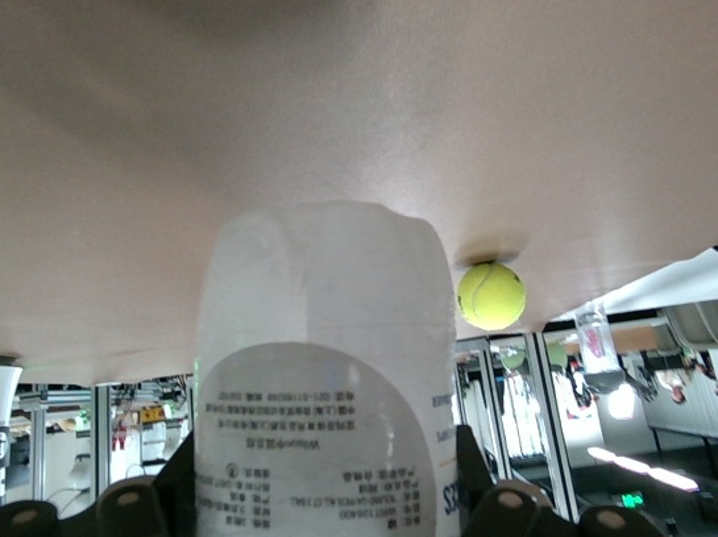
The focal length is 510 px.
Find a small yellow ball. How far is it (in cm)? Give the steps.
Pixel: (492, 296)
Endpoints: (486, 262), (496, 330)
Apparent span = sqrt((496 - 486)^2 + (330 - 262)^2) = 69 px
Physical span ≈ 6.9 cm
Distance = focal length * physical span / apparent span = 510 * 6.9 / 69 = 51.0 cm
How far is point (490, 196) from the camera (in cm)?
33.0
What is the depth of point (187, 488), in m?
0.125
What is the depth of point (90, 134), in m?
0.204
